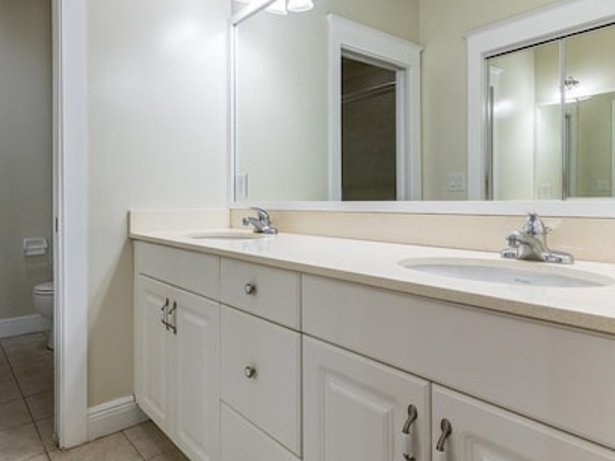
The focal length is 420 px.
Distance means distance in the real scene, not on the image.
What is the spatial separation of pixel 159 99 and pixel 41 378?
1.60 m

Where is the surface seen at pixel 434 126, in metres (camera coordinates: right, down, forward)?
(0.38, -0.33, 1.35)

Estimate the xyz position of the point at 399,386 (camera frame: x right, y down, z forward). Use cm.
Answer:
(16, 28, 80)

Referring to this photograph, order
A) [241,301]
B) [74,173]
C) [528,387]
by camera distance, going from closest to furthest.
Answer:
[528,387], [241,301], [74,173]

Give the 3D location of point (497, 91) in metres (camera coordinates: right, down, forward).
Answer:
(0.52, -0.39, 1.23)

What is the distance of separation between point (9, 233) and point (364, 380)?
9.30ft

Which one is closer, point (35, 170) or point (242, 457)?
point (242, 457)

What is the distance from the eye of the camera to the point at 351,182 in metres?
1.60

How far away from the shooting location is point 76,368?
5.11 ft

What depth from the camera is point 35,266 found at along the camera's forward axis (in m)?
2.77

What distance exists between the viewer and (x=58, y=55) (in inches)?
57.1

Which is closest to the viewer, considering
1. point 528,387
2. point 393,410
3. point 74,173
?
point 528,387

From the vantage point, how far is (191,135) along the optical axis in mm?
1851

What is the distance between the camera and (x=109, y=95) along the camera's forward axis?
158 centimetres

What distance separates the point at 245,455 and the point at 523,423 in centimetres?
74

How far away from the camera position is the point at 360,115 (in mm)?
1573

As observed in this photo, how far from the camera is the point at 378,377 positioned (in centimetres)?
83

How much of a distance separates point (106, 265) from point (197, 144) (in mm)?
672

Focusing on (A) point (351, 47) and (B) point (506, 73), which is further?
(A) point (351, 47)

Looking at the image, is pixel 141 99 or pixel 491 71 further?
pixel 141 99

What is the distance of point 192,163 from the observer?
1865 millimetres

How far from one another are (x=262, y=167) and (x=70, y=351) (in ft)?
3.67

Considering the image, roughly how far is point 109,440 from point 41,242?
5.86 feet
